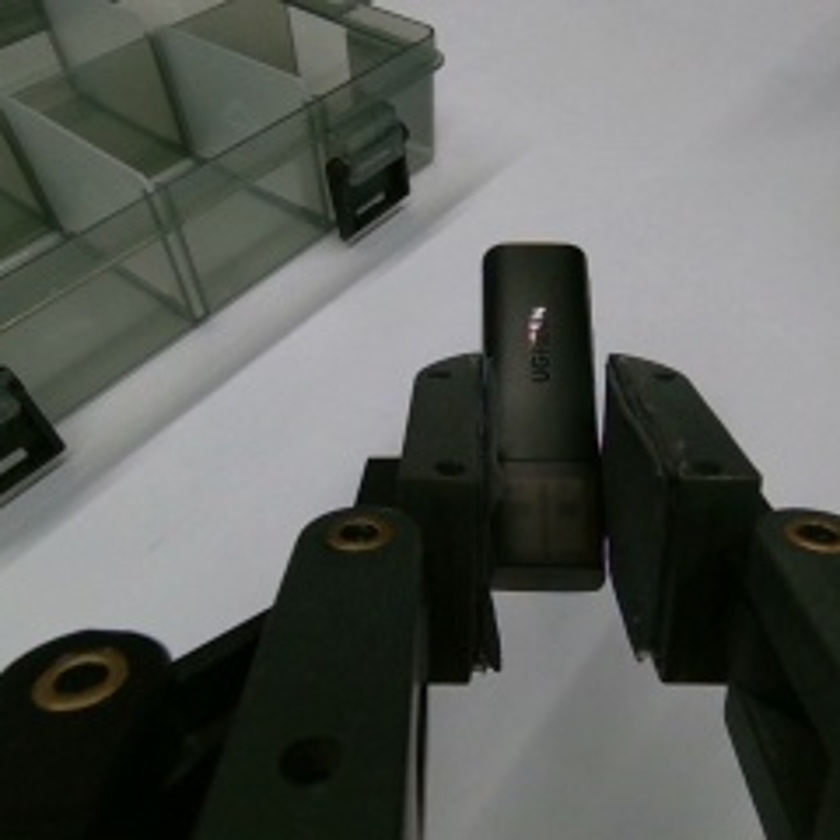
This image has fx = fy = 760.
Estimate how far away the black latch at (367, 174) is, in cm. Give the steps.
True span ≈ 3.1 cm
Endpoints: (367, 113), (367, 225)
Span in pixels = 225 - 113 = 112 px
Depth = focal length × true span / span in pixels = 760 × 3.1 / 112 = 21.0 cm
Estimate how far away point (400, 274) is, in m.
0.210
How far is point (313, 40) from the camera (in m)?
0.243
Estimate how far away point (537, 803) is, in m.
0.127
